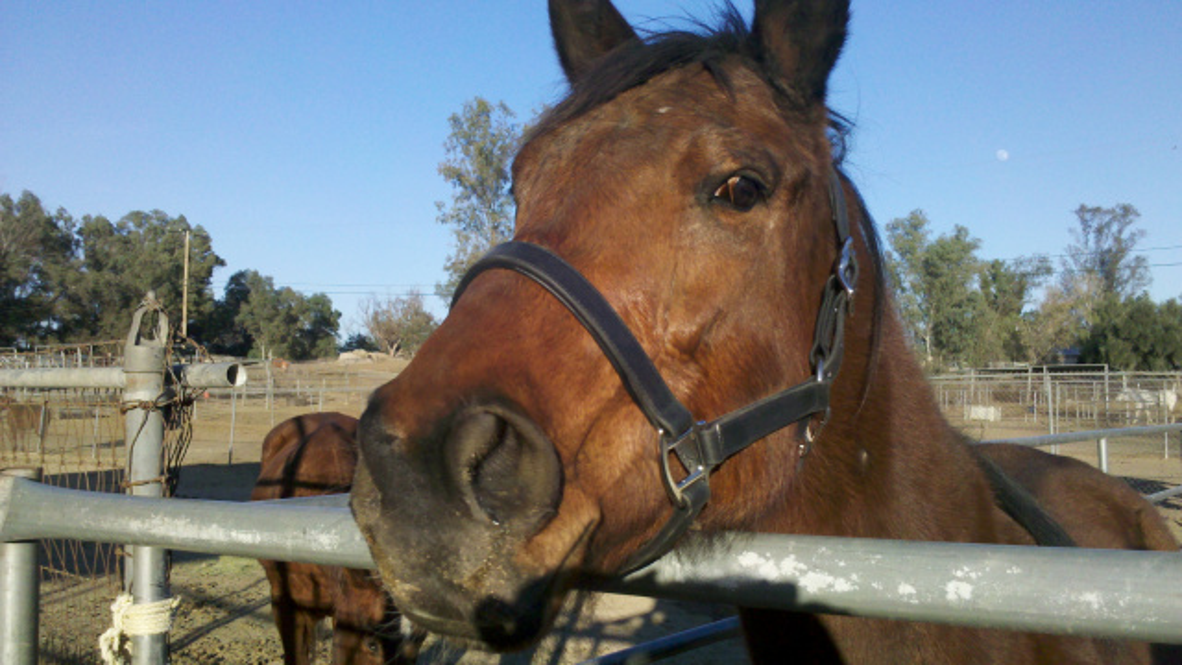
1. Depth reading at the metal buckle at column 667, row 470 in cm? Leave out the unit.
59.7
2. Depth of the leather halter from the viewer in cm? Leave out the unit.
60.1
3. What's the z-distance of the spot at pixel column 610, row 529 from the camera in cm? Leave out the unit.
58.1
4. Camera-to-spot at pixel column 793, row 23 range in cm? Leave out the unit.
76.7
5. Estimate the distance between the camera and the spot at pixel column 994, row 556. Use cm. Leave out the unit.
40.9
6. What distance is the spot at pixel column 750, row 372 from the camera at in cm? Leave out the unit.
68.2
